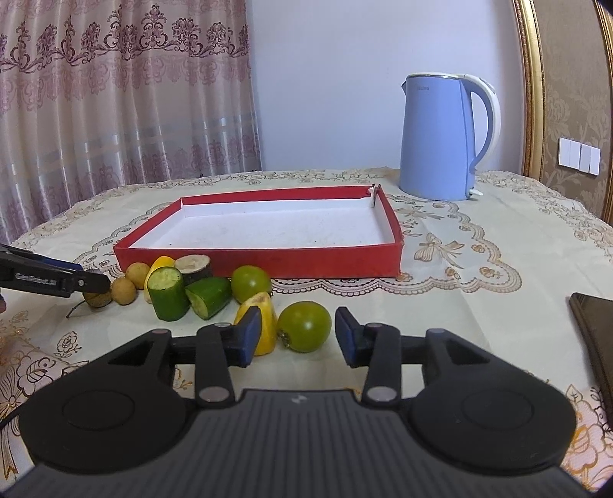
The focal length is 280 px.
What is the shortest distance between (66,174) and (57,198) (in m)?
0.090

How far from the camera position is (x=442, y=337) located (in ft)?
0.260

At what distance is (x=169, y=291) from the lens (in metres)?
0.208

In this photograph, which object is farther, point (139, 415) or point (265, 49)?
point (265, 49)

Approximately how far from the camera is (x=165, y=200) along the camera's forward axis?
1.863ft

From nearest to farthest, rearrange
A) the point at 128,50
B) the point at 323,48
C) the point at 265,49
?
the point at 128,50 → the point at 323,48 → the point at 265,49

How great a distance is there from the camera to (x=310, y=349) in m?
0.176

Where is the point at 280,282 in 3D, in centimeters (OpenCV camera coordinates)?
(-1.7, 3.7, 26.6)

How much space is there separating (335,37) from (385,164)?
627 mm

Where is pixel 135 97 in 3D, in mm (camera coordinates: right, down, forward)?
(-663, -590, 914)

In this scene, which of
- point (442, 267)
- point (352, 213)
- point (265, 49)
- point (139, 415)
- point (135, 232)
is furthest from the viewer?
point (265, 49)

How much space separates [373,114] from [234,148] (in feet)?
2.318

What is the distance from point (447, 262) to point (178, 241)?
33.2cm

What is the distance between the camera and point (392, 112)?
1.059 metres

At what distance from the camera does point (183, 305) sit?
0.220 m

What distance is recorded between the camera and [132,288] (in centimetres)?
24.1

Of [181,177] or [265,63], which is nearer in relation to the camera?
[181,177]

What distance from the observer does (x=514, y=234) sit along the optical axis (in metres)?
0.313

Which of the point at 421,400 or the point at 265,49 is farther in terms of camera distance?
the point at 265,49

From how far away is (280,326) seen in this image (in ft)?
0.588

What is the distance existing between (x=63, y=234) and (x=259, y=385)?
0.549 m

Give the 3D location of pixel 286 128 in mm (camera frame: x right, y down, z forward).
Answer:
(-62, -564, 1331)

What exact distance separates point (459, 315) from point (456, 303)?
0.017 meters
